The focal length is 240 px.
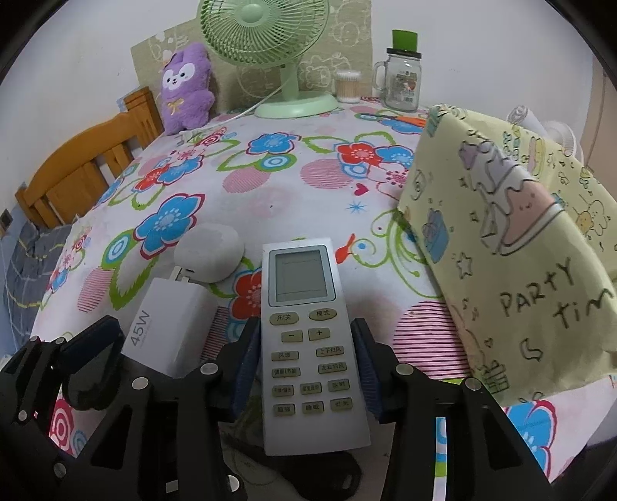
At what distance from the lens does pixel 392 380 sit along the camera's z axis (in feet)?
0.23

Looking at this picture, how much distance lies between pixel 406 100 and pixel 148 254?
0.50m

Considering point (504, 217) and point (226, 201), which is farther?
point (226, 201)

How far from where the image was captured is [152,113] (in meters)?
0.41

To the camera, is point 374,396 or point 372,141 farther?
point 372,141

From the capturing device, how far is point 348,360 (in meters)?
0.10

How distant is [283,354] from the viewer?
3.98 inches

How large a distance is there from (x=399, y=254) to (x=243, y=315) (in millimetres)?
113

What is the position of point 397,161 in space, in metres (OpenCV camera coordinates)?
(0.105, -0.118, 0.242)

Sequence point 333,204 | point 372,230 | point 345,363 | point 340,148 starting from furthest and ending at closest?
1. point 340,148
2. point 333,204
3. point 372,230
4. point 345,363

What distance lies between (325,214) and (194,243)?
10.4 cm

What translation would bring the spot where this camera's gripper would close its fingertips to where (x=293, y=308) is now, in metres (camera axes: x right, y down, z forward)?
(-0.008, -0.015, -0.013)

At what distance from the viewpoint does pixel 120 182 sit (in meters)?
0.30

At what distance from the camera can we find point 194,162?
0.957 feet

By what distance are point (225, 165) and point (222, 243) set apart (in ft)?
0.54

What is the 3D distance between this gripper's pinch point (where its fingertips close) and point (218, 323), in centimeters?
5.7

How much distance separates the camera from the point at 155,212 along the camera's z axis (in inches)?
8.79

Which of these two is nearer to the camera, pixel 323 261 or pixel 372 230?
pixel 323 261

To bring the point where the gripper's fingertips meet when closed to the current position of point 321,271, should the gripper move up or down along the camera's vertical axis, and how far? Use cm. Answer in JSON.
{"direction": "up", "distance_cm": 3.2}

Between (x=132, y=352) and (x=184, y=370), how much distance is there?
34mm

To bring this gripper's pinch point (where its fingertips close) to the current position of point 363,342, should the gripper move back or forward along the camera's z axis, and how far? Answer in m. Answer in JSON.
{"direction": "back", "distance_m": 0.034}

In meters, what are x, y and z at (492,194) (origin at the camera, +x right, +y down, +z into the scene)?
(0.076, -0.029, 0.072)

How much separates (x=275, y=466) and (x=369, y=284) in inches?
4.71

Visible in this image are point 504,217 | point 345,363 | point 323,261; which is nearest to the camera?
point 504,217

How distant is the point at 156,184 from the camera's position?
0.877 ft

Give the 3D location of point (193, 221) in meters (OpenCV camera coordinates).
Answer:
(-0.106, -0.040, 0.203)

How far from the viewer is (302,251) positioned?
0.457 feet
